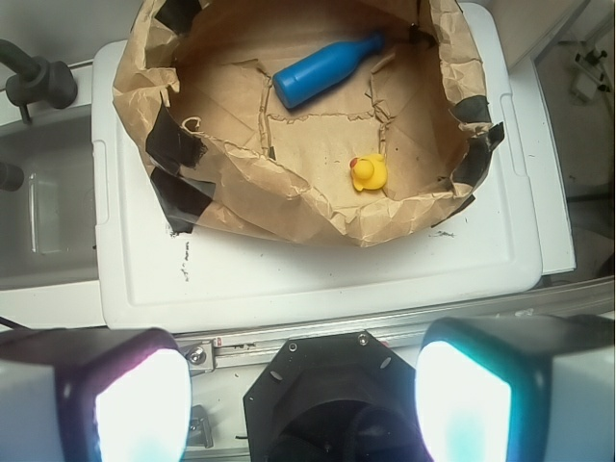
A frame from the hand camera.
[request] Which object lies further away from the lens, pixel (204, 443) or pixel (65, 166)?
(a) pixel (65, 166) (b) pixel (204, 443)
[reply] a
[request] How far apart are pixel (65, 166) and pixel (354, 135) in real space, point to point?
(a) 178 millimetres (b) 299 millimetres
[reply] b
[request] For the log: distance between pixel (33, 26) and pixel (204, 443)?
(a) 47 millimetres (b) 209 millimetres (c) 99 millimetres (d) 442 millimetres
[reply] d
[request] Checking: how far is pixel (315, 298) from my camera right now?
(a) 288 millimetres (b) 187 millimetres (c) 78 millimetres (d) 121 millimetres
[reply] a
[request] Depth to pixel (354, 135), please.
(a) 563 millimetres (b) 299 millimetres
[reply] b
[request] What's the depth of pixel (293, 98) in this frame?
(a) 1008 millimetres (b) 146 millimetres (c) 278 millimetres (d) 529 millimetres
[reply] c
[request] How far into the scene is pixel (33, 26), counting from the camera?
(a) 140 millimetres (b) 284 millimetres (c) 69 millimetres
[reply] b
